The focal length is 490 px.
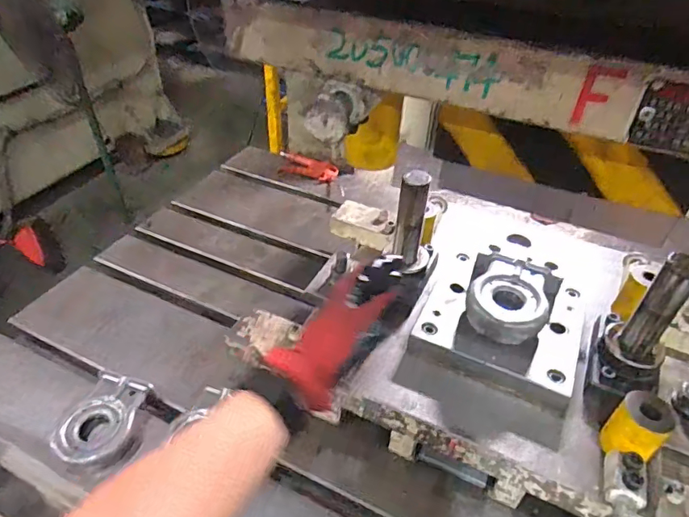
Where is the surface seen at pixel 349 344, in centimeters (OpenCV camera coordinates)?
(0.4, 6.9, 39.2)

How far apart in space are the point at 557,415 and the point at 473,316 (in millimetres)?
151

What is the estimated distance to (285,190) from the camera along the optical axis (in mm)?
1114

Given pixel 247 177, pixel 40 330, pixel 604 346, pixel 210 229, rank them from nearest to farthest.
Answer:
pixel 604 346 → pixel 40 330 → pixel 210 229 → pixel 247 177

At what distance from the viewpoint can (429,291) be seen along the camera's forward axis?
70.0 cm

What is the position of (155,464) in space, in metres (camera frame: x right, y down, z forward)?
(-0.124, 0.135, 0.319)

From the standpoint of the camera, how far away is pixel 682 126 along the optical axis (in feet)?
0.908

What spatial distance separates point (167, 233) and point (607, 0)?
81.9 centimetres

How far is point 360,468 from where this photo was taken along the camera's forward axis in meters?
0.623

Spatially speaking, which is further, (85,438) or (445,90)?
(85,438)

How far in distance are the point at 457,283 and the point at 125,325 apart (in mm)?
534

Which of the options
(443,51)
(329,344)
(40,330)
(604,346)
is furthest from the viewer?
(40,330)

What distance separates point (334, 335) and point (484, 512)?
0.364 m

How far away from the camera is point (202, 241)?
3.078 feet

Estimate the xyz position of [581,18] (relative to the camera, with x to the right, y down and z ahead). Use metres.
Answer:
(0.162, -0.164, 0.332)

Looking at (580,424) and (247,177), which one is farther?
(247,177)

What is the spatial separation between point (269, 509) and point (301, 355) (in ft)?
0.909

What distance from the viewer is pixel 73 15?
2.251 metres

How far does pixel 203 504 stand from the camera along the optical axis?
31.7cm

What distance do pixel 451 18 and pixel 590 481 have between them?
483 millimetres

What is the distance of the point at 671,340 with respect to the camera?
2.350 ft

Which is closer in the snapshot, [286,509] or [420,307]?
[286,509]

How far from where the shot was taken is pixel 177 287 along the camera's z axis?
857mm
